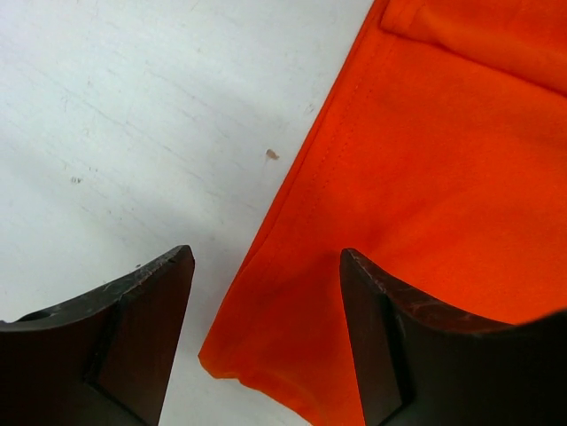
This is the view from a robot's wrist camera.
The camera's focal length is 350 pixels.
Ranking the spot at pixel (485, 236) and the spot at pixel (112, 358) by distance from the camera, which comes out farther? The spot at pixel (485, 236)
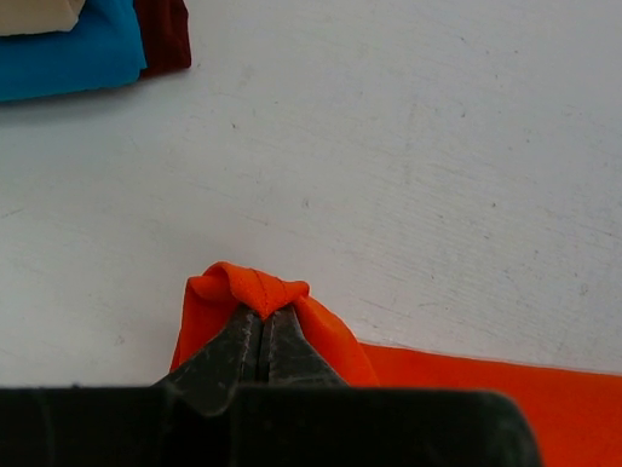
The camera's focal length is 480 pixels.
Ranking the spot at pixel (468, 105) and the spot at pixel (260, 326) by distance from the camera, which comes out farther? The spot at pixel (468, 105)
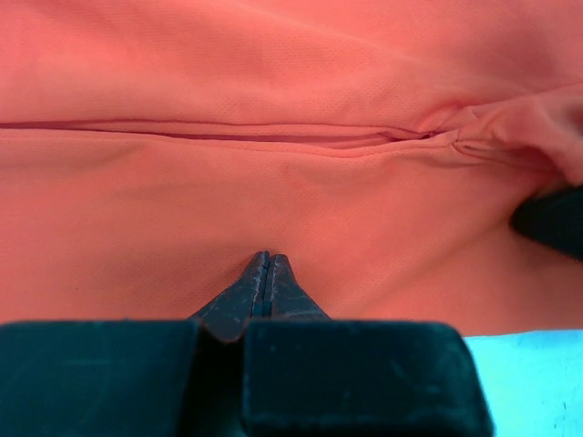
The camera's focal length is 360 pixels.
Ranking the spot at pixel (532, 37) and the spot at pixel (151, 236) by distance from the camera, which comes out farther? The spot at pixel (532, 37)
